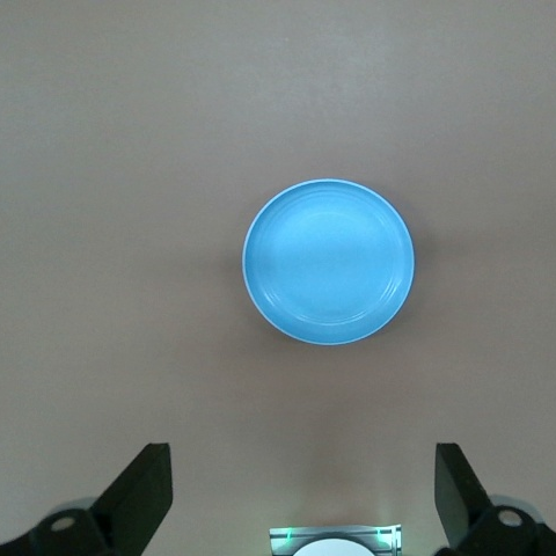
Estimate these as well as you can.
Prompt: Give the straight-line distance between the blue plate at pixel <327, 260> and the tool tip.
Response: approx 0.380 meters

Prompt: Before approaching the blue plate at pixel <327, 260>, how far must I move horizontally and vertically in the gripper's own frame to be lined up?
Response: 0.003 meters right / 0.057 meters up

